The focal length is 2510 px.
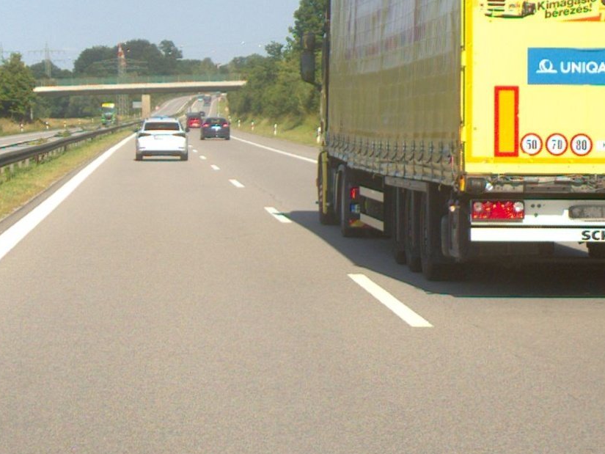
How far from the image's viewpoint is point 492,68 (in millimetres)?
18962

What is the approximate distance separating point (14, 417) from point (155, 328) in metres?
5.32

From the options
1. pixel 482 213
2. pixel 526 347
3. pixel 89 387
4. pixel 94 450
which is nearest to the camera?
pixel 94 450

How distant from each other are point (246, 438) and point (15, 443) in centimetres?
112

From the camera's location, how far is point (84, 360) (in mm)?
15640

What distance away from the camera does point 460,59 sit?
62.6 ft

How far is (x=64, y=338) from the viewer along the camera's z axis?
56.1ft

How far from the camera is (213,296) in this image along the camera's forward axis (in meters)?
21.1

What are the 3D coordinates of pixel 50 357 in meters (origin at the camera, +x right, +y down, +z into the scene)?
(-1.58, 0.81, 15.70)

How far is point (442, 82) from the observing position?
2334 cm

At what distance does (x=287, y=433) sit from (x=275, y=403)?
1.30m

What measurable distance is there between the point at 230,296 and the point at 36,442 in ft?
30.9

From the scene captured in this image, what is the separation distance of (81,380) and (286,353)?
6.55 ft

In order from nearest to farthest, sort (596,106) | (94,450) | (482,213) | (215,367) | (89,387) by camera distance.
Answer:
(94,450)
(89,387)
(215,367)
(596,106)
(482,213)

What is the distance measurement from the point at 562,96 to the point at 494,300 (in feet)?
8.10

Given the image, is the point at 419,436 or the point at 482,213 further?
the point at 482,213

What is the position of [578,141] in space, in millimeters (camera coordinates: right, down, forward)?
(2119, -650, 19460)

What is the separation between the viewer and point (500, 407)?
13267mm

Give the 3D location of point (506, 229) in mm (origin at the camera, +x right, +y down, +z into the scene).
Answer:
(1559, 21, 19395)

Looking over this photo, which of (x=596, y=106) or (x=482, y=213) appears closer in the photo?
(x=596, y=106)

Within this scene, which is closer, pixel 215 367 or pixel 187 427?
pixel 187 427

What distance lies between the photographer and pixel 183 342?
55.6 ft

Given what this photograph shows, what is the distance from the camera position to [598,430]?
1237 centimetres
